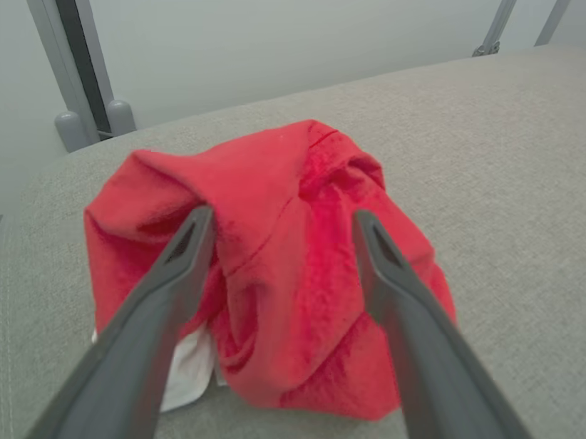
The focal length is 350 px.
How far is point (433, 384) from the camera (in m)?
0.06
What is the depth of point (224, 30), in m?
0.62
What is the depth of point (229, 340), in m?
0.14
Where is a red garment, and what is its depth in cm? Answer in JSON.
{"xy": [283, 180], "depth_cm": 13.2}
